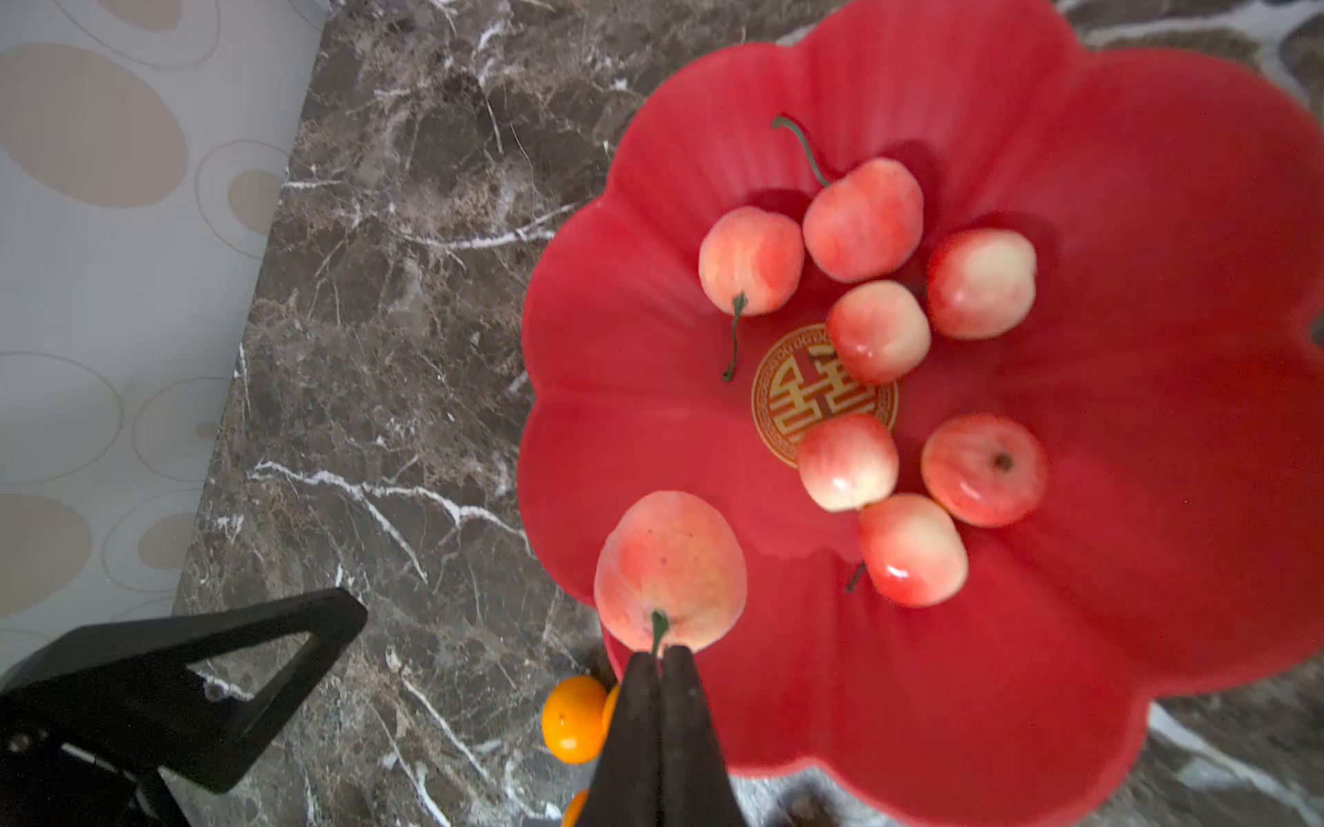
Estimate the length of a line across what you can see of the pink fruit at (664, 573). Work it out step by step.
Physical span ~ 4.0 cm
Edges: (596, 573), (747, 573)
Apparent span = 747 - 596 = 151 px
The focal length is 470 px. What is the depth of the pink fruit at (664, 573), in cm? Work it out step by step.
Depth = focal length * physical span / apparent span = 470 * 4.0 / 151 = 12.5 cm
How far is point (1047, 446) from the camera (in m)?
0.157
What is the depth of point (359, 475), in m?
0.334
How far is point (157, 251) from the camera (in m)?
0.413
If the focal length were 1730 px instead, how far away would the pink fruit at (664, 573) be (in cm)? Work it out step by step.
Depth = focal length * physical span / apparent span = 1730 * 4.0 / 151 = 45.8 cm
